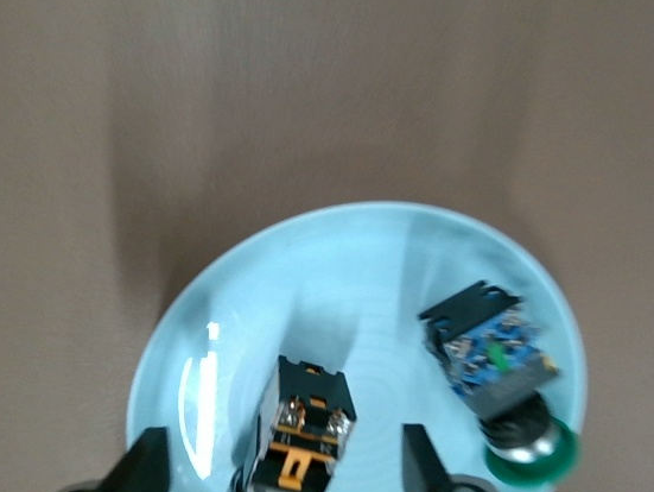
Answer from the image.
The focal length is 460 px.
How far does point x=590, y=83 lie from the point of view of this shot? I'd estimate 7.2 inches.
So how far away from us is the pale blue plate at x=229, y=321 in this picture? That's 7.1 inches.
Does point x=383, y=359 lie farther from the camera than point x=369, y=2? Yes.
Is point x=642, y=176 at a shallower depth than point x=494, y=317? No.
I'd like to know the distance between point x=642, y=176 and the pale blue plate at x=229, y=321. Somewhere around 7.1 inches.
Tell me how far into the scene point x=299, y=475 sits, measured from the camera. It's roughly 6.2 inches from the lens.
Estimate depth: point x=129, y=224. Somewhere near 6.7 inches.
